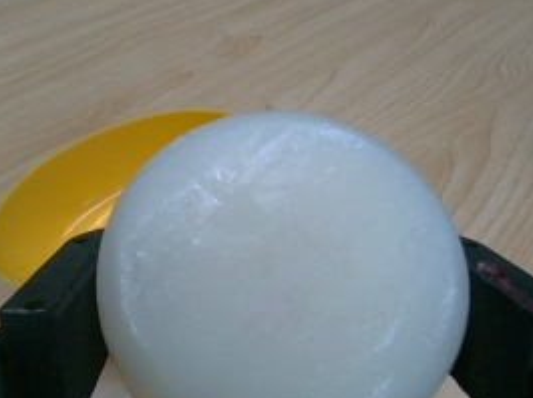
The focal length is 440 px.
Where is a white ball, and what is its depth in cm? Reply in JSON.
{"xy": [282, 276], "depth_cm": 7.1}
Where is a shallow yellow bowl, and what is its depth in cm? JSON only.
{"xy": [57, 204], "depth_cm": 19.1}
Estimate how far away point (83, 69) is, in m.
0.304
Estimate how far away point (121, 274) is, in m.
0.073
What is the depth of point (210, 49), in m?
0.321
